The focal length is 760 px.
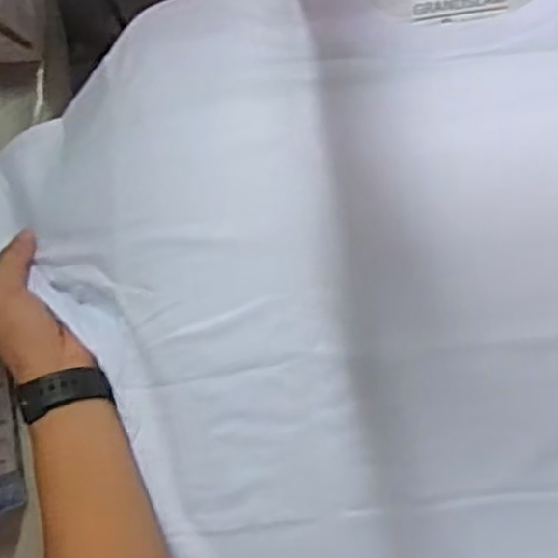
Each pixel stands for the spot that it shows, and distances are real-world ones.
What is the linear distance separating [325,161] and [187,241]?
100 millimetres

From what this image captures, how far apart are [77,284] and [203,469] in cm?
15.6

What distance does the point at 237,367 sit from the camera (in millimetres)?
477

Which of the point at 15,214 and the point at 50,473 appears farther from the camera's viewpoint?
the point at 15,214

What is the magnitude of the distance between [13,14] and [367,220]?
337 millimetres

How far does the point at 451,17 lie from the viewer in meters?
0.48

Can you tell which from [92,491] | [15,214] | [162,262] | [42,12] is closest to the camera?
[92,491]

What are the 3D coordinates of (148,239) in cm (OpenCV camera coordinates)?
(-8.3, -2.4, 50.0)

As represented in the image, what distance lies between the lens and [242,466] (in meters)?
0.47

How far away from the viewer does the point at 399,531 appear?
453 mm

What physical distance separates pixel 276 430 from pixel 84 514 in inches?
4.82

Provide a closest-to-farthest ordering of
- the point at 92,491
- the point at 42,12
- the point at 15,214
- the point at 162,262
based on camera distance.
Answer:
1. the point at 92,491
2. the point at 162,262
3. the point at 15,214
4. the point at 42,12

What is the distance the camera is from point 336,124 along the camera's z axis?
47.3 centimetres

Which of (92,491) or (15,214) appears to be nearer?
(92,491)

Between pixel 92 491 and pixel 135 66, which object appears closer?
pixel 92 491

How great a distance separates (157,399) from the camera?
19.64 inches

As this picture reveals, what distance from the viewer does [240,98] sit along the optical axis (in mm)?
492

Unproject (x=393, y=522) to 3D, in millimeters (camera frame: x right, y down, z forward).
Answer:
(71, 152, 454)

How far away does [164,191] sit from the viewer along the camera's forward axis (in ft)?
1.63

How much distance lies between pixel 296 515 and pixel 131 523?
4.00 inches

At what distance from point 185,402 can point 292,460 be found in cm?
7.9

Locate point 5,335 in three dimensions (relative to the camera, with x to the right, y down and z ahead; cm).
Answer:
(-17.8, 3.9, 51.4)

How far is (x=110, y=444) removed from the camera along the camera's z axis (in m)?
0.48
